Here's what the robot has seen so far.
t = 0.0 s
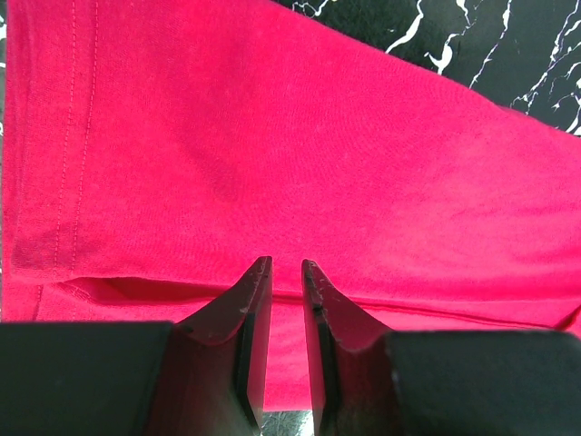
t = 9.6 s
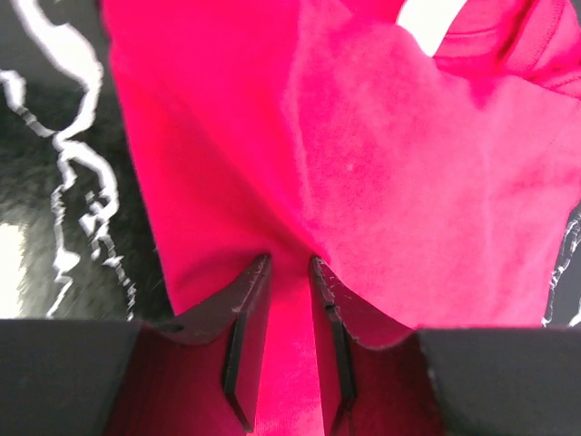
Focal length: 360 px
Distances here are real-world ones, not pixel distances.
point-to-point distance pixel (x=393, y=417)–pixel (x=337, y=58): 13 cm
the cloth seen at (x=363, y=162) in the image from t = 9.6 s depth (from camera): 15 cm
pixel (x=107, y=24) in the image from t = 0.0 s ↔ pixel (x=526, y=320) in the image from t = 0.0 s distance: 36 cm
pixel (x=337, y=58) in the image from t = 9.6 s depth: 14 cm
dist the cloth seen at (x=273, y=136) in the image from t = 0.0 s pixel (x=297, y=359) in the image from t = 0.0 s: 15 cm
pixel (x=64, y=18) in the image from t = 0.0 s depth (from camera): 12 cm
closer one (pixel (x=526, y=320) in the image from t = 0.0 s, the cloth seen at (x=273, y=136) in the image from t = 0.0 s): the cloth seen at (x=273, y=136) in the image from t = 0.0 s
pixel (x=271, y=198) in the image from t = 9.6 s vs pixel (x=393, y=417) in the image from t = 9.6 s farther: pixel (x=271, y=198) in the image from t = 9.6 s
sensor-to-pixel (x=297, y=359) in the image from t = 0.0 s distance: 24 cm
